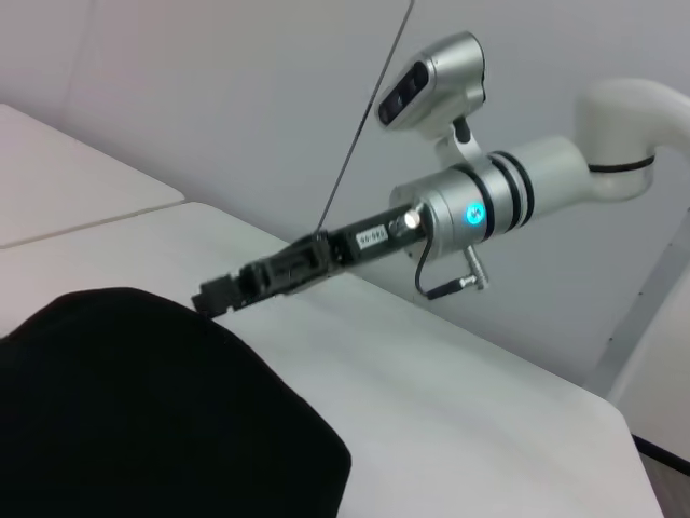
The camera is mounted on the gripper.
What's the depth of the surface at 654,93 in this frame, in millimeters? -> 466 millimeters
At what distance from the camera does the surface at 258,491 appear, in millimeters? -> 359 millimeters
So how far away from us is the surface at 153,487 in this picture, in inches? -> 13.3 inches
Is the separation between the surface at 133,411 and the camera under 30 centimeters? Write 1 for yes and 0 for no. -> 0
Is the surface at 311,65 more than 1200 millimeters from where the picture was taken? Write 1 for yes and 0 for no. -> 0
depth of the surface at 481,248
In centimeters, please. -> 82.9 centimeters
